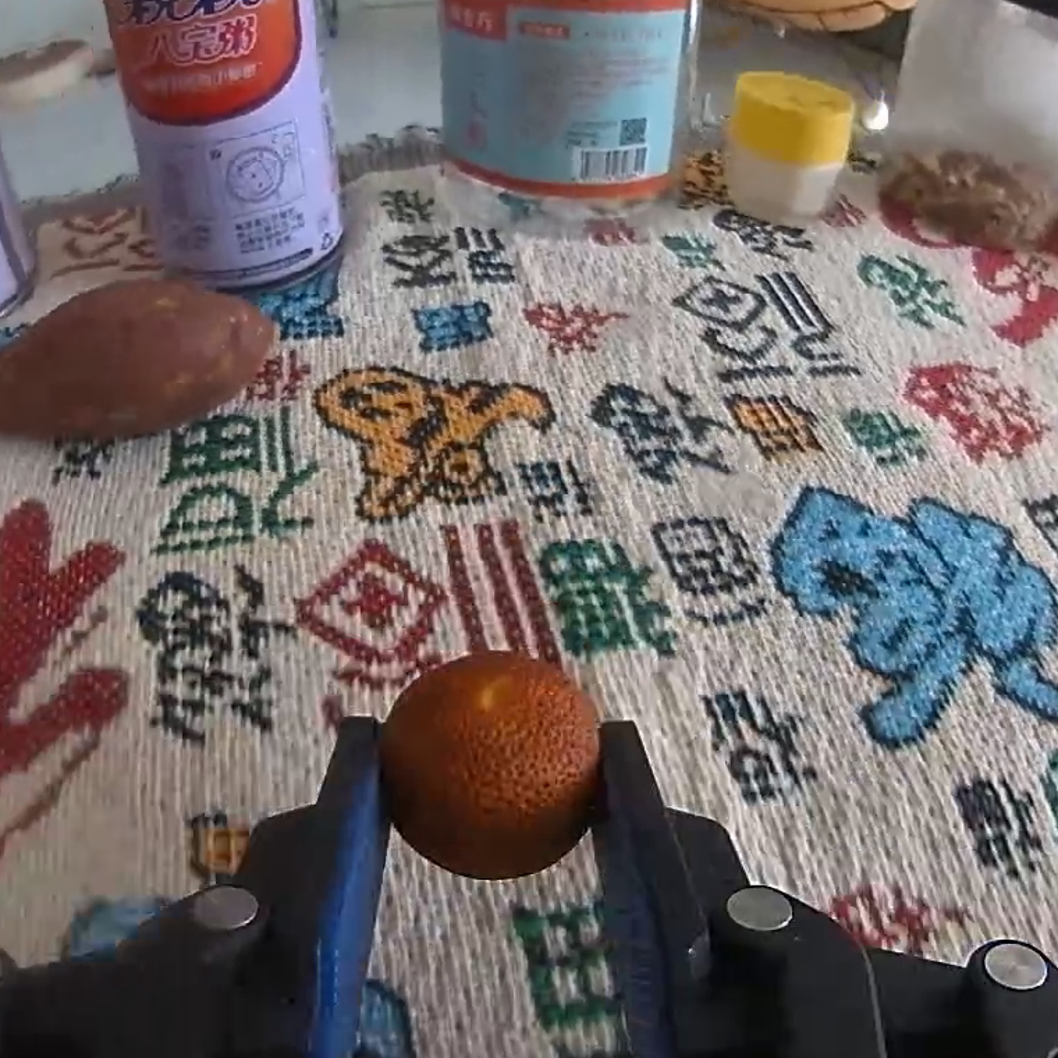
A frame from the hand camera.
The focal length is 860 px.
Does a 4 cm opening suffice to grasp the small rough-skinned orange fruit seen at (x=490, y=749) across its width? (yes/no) yes
